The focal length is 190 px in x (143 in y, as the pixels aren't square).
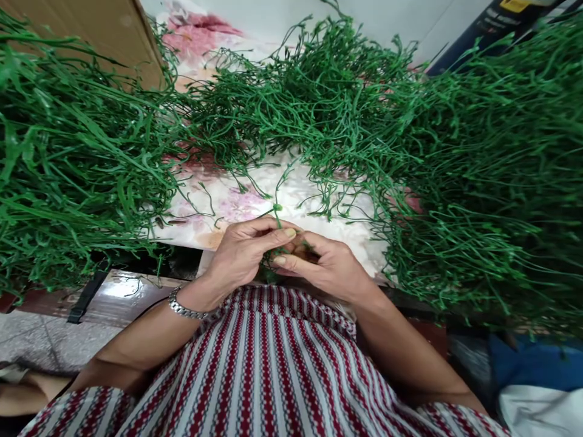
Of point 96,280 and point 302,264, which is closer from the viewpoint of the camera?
point 302,264

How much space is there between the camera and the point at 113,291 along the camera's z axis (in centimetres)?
42.9

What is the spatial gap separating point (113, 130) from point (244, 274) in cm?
25.2

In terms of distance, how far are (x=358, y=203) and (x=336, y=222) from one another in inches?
2.34

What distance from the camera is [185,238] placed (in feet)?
0.805

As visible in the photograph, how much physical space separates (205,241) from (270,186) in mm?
146

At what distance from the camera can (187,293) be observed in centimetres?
18.5

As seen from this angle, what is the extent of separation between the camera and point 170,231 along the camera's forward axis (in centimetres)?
24.3

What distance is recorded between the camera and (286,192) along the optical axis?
0.980 feet

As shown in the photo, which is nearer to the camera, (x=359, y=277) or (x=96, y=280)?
(x=359, y=277)

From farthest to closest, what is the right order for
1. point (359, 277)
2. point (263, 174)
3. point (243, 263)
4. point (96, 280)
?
point (96, 280)
point (263, 174)
point (359, 277)
point (243, 263)

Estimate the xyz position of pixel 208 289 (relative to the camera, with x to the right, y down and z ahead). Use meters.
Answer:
(-0.080, 0.091, 0.178)

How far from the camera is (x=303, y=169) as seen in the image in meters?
0.319

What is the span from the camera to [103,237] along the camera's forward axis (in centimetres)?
16.9

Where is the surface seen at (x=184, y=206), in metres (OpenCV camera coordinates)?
(-0.155, -0.023, 0.259)

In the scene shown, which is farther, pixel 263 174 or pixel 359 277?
pixel 263 174

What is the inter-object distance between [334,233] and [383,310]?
126mm

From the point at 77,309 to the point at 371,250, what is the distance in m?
0.680

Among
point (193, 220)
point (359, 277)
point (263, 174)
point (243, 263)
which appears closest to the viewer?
point (243, 263)

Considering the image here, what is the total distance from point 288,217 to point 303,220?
0.078ft

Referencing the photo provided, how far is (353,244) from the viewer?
0.949 feet

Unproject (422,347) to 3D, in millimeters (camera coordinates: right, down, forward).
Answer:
(142, 188, 239)

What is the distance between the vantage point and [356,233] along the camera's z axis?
0.975ft
